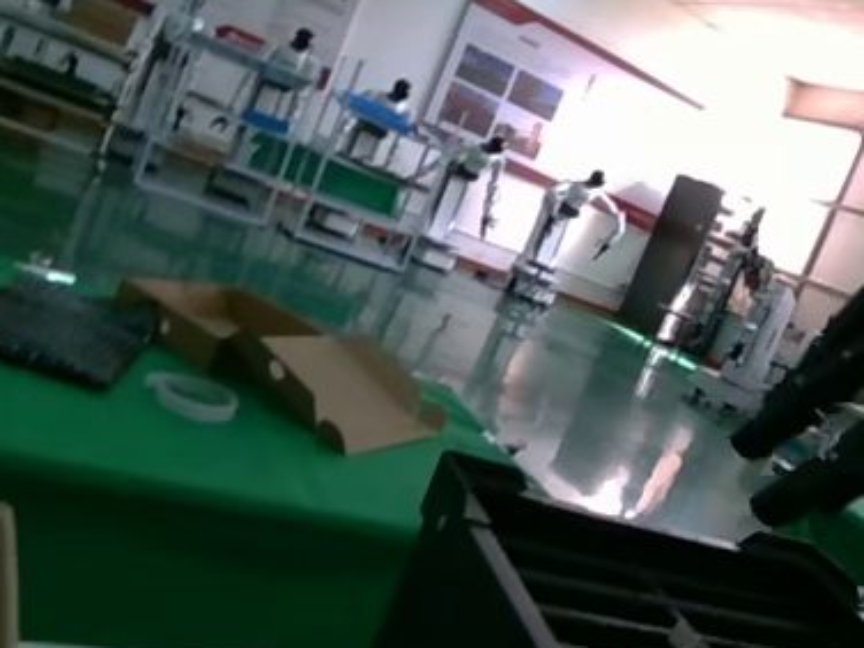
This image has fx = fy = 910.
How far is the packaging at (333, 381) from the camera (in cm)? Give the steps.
Actual span ≈ 42.6 cm
Opposite edges: (161, 281), (427, 436)
Span in pixels = sqrt((427 - 161)^2 + (436 - 281)^2) = 308 px
Distance = focal length * actual span / span in pixels = 910 * 42.6 / 308 = 125.9 cm
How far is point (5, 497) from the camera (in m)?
0.739
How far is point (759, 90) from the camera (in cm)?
877.3
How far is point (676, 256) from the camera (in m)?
8.237
